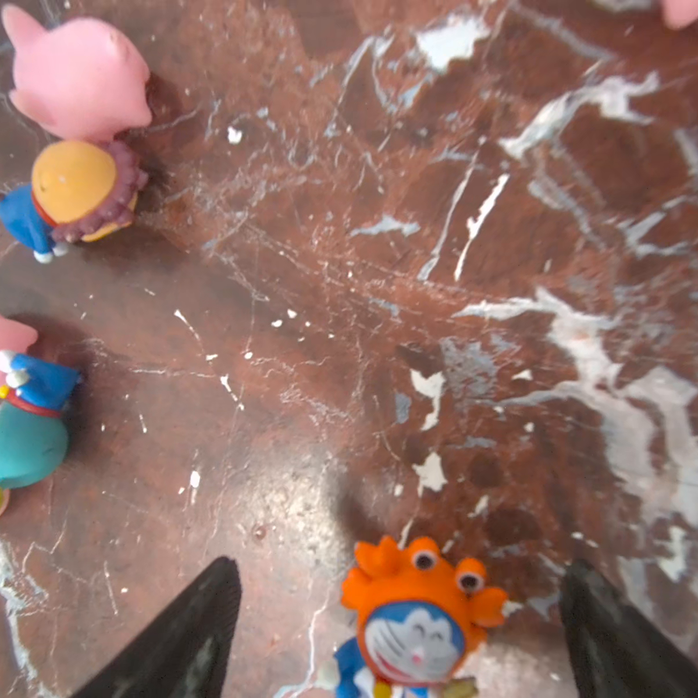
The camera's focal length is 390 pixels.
<question>Suppose the picture is drawn on a screen starting at its bottom row. Which shows up first, the orange crab-hooded figurine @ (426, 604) or the pink pig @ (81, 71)?
A. the pink pig
B. the orange crab-hooded figurine</question>
<answer>B. the orange crab-hooded figurine</answer>
<question>Counting the pink pig and the orange crab-hooded figurine, how many lie further left in the image than the orange crab-hooded figurine: none or one?
A. none
B. one</question>
<answer>B. one</answer>
<question>When packing items in order from the camera's right side to its left side, would the gripper be packed after the pink pig?
A. yes
B. no</question>
<answer>B. no</answer>
